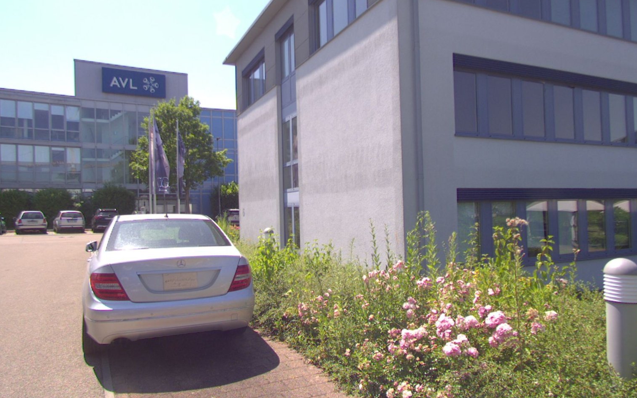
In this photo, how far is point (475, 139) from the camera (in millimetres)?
10632

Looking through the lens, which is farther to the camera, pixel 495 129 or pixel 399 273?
pixel 495 129

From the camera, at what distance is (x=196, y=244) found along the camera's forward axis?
452 centimetres

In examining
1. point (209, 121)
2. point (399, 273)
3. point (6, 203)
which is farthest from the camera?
point (209, 121)

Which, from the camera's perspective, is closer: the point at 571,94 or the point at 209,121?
the point at 571,94

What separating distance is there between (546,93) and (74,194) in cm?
3692

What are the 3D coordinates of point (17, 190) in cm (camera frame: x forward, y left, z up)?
(3329, 2499, 68)

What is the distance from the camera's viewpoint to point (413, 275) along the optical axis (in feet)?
31.4

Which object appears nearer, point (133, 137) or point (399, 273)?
point (399, 273)

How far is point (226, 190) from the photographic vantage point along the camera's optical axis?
1563 inches

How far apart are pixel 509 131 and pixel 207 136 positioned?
27.4m

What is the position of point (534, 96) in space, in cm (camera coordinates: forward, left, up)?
(1190, -586, 272)

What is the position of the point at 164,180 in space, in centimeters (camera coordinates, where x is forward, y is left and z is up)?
(2020, 756, 89)

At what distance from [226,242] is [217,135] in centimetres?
3999

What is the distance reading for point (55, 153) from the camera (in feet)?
116

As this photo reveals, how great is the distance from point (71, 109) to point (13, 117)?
14.5 ft

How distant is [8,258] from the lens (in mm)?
14104

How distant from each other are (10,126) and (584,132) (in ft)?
130

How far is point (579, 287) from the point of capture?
12.0 m

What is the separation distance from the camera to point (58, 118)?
117ft

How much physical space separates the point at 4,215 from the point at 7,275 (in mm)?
25506

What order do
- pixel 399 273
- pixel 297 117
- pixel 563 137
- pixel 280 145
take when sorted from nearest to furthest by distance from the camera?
pixel 399 273 → pixel 563 137 → pixel 297 117 → pixel 280 145

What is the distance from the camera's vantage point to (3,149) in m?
33.0
